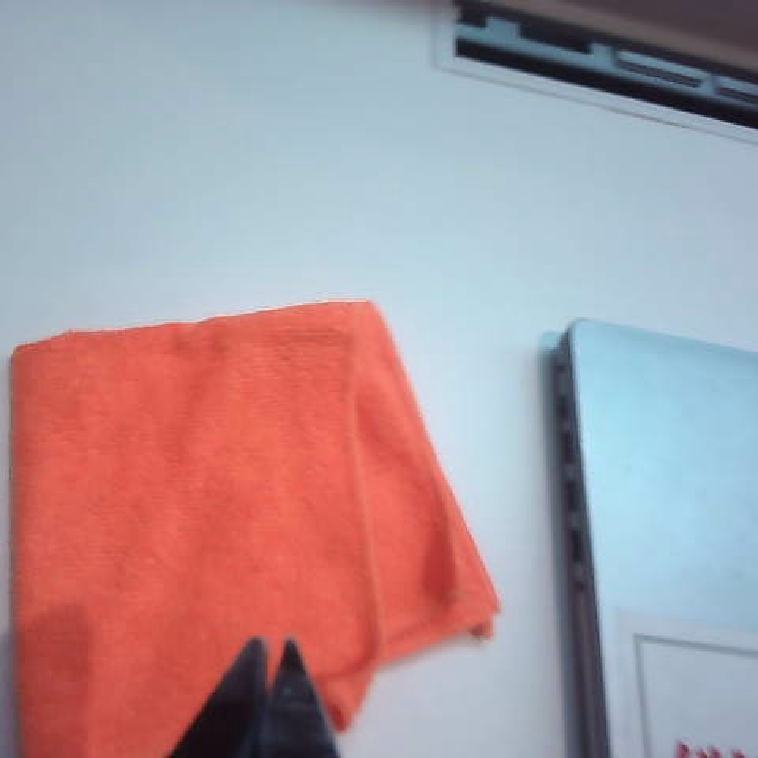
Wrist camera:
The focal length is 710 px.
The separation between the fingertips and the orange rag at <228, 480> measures 179 millimetres.
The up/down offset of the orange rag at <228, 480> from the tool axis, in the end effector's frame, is 85 millimetres down.
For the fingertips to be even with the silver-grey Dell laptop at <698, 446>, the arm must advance 199 millimetres.
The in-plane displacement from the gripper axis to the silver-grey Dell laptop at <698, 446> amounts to 163 millimetres to the right and 98 millimetres down.
